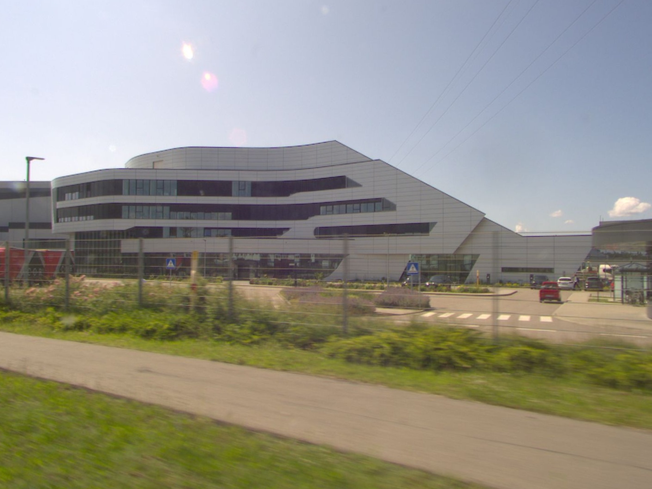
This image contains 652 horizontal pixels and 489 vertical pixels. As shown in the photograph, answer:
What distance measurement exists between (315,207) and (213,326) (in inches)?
2749

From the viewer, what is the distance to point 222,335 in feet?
27.7

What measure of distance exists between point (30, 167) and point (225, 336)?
39.0 ft

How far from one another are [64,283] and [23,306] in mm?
1128

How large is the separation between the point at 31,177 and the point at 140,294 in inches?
349

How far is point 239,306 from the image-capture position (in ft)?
31.4

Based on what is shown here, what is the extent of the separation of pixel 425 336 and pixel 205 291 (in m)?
5.19

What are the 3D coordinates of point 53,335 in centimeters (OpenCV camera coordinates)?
(-580, 185, 925)

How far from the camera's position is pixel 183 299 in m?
10.0

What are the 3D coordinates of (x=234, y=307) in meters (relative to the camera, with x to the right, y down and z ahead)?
(-1.98, 1.31, 9.62)

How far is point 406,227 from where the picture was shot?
70.1 meters

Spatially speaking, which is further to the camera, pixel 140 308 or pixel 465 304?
pixel 465 304

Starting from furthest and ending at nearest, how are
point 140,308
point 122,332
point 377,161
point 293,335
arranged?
point 377,161, point 140,308, point 122,332, point 293,335

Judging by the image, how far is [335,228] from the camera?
250 ft

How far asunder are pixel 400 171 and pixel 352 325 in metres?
64.0

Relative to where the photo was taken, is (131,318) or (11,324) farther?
(11,324)

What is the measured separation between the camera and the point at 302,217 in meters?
79.2

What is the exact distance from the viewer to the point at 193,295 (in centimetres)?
985

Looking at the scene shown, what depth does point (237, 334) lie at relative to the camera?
8.50 metres

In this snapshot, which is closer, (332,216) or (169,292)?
(169,292)

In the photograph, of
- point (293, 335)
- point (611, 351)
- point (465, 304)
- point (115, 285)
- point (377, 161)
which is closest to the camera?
point (611, 351)

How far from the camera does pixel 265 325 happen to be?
8.61 m

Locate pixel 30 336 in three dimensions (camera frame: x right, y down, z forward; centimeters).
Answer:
(-607, 182, 891)
